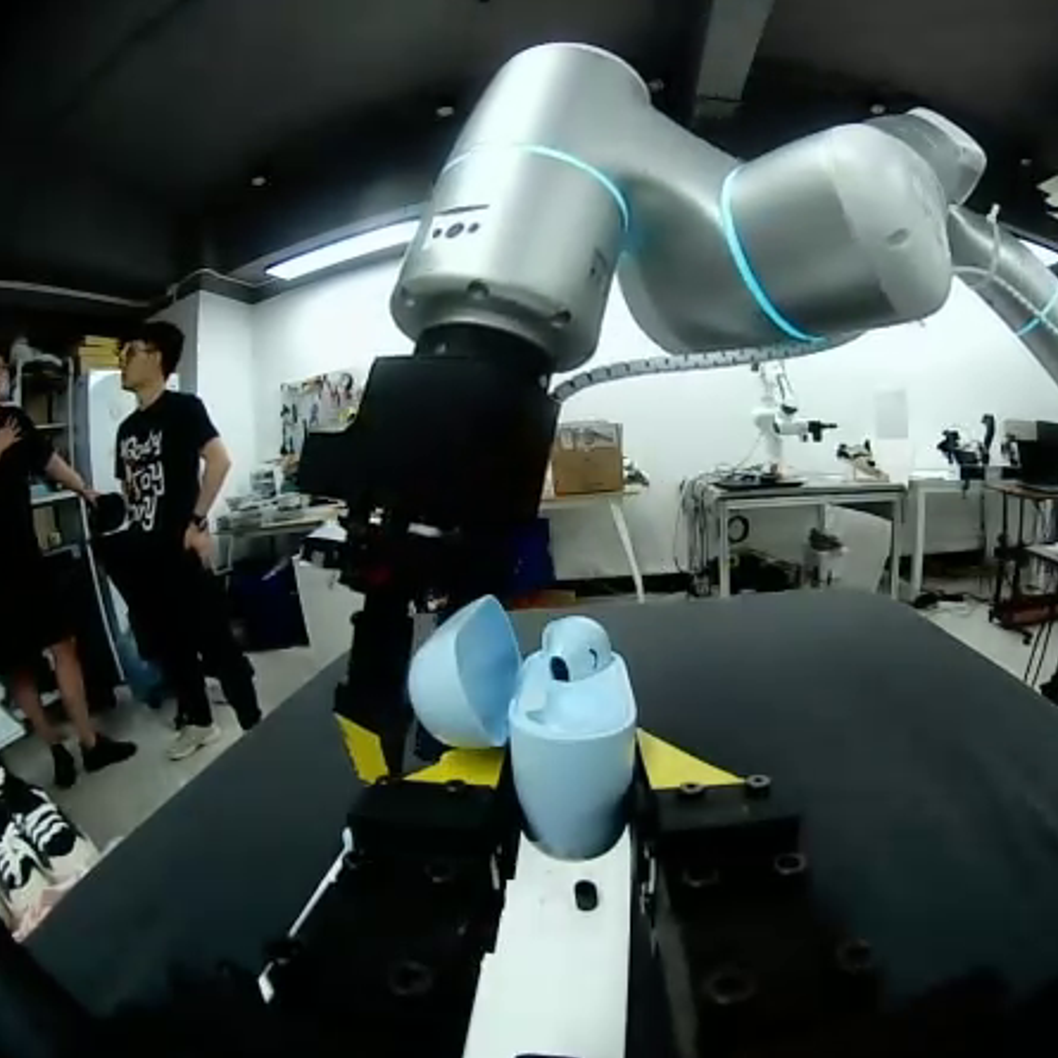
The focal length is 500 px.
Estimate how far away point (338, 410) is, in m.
3.102
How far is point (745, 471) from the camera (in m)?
2.391
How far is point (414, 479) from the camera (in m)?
0.172
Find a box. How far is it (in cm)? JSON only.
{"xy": [586, 448], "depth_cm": 238.7}
